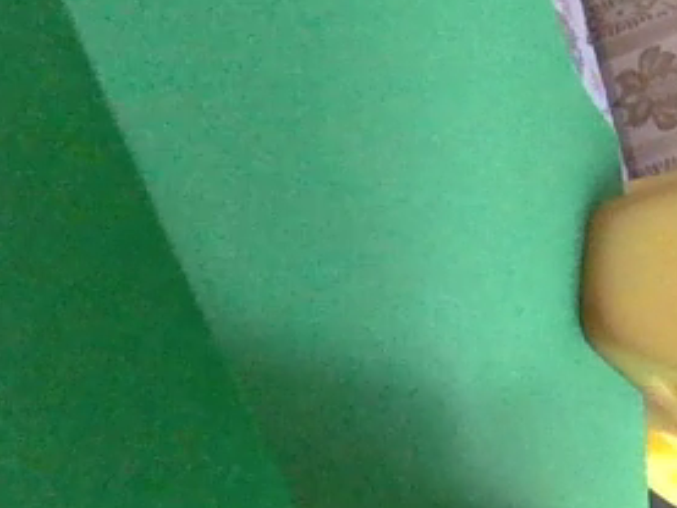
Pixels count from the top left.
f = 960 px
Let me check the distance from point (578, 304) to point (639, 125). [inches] approximately 26.7 inches
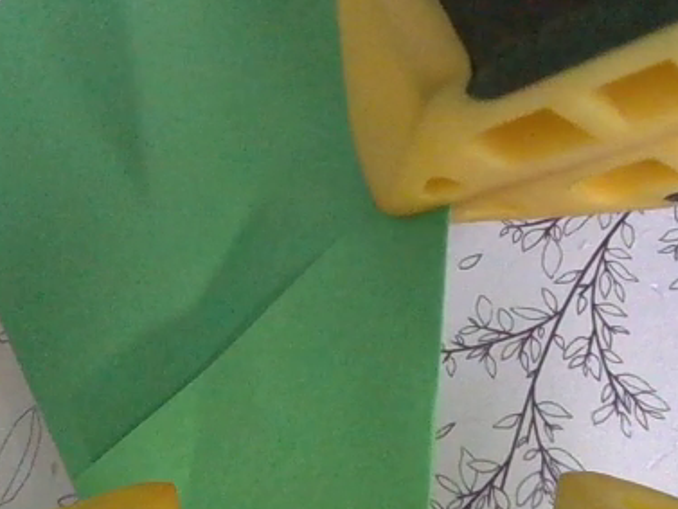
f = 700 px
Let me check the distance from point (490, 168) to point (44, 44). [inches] approximately 4.5 inches
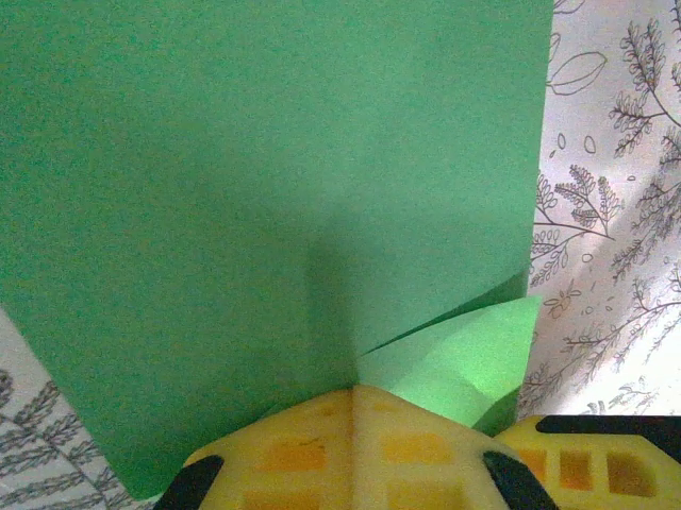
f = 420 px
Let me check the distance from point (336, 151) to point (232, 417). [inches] approximately 2.1 inches
